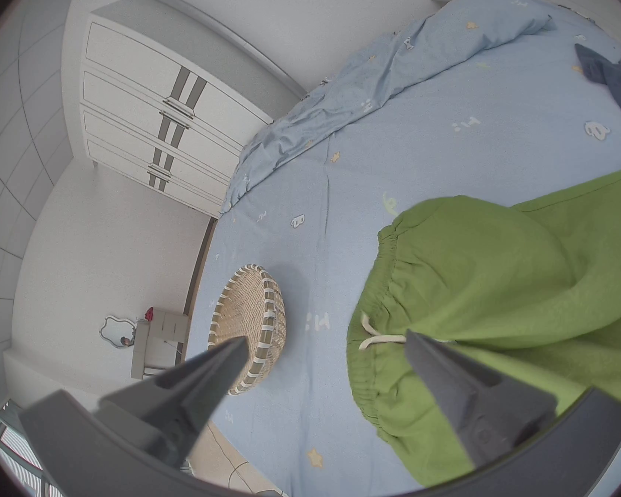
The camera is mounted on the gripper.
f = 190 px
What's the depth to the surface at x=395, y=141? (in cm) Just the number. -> 33.0
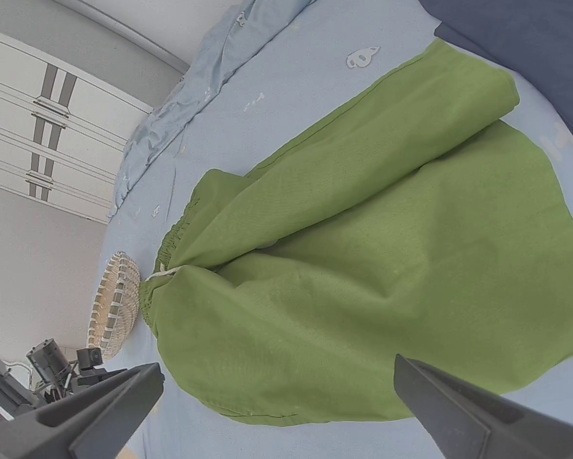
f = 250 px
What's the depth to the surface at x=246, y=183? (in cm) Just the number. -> 31.2
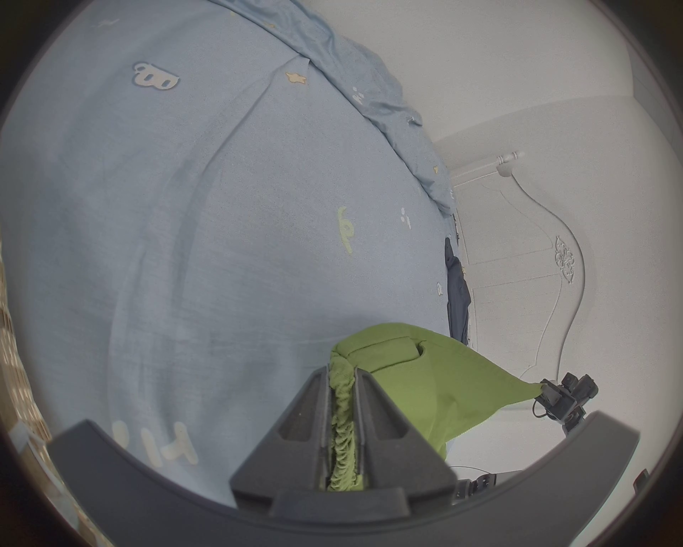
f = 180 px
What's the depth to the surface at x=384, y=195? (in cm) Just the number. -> 29.0
